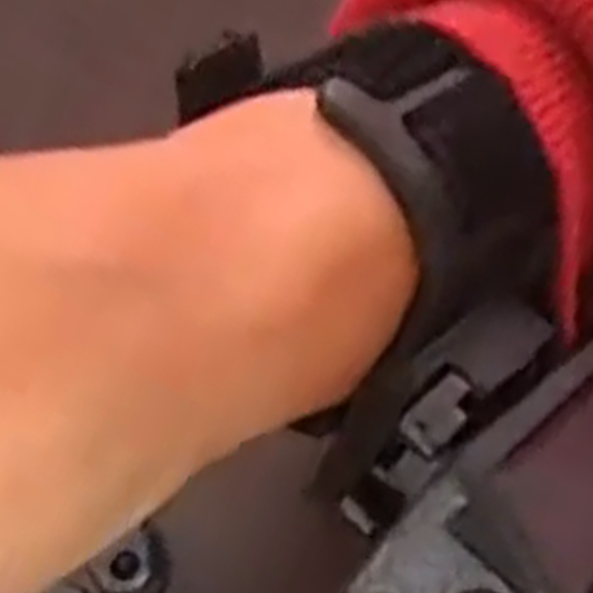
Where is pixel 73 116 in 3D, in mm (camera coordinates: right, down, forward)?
(-52, -42, 323)

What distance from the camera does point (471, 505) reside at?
173mm

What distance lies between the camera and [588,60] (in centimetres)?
20.6

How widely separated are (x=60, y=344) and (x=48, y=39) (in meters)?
0.214

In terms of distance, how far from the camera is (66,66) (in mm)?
333

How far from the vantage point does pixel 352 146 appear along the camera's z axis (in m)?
0.174

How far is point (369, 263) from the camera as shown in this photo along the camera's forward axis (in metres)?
0.168

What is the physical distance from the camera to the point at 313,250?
16.4 cm

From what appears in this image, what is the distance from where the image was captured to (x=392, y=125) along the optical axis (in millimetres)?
175

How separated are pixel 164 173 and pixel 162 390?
1.17 inches

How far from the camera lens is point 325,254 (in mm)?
165

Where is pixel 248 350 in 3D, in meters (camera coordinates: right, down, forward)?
(-0.005, 0.006, 0.155)

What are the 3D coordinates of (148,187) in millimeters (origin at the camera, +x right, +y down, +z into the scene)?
(-17, -13, 160)

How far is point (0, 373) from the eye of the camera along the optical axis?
0.134m
